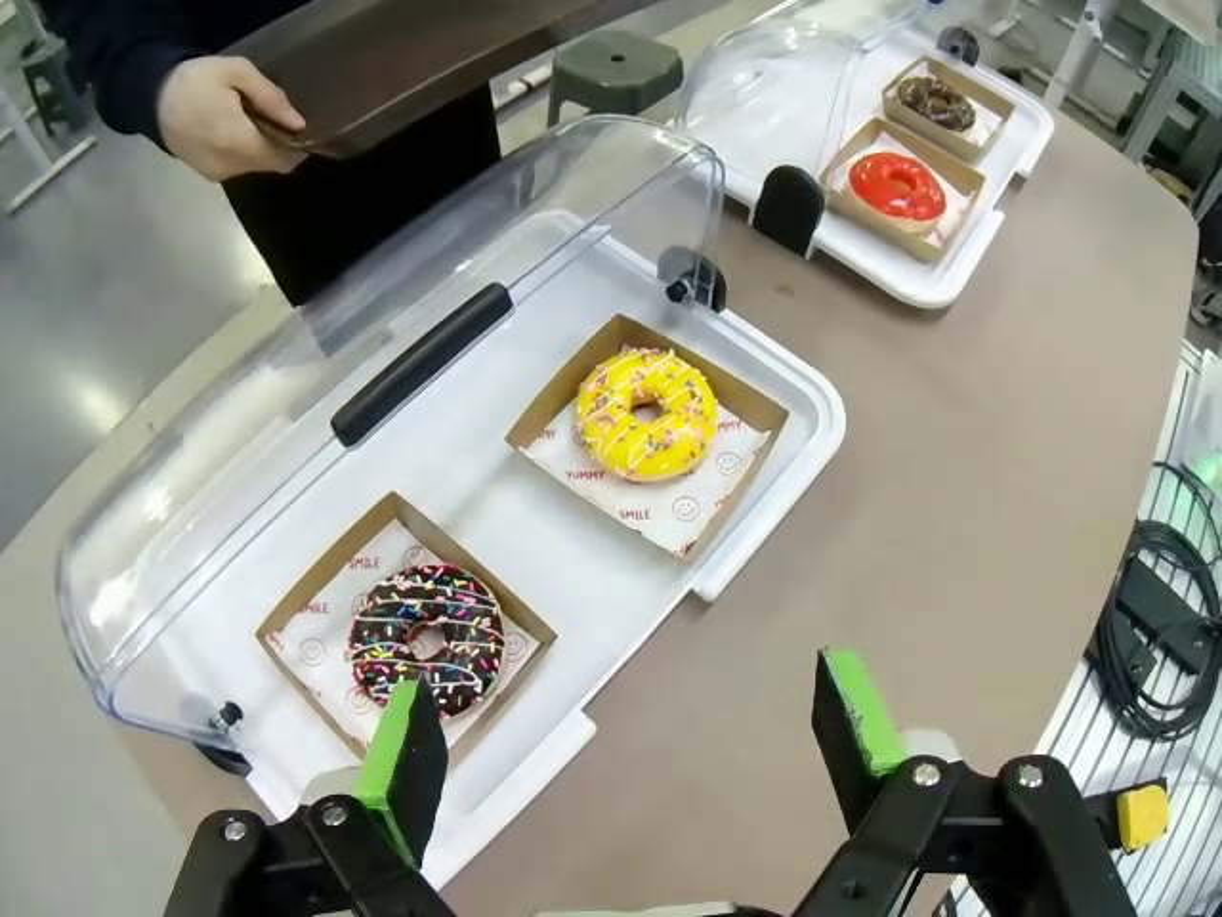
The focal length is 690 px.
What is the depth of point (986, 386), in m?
0.503
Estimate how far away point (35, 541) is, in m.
1.264
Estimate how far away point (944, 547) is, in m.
0.446
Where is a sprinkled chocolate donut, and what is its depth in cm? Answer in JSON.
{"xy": [440, 597], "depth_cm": 38.4}
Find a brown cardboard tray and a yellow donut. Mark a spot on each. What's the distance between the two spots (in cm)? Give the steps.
Brown cardboard tray: at (392, 507), depth ≈ 43.0 cm
Yellow donut: at (638, 449), depth ≈ 43.4 cm
Gap across the image ≈ 16.2 cm
Depth gap = 43.4 - 43.0 = 0.4 cm
Total distance = sqrt(gap across the image^2 + depth gap^2) = sqrt(16.2^2 + 0.4^2) = 16.2 cm
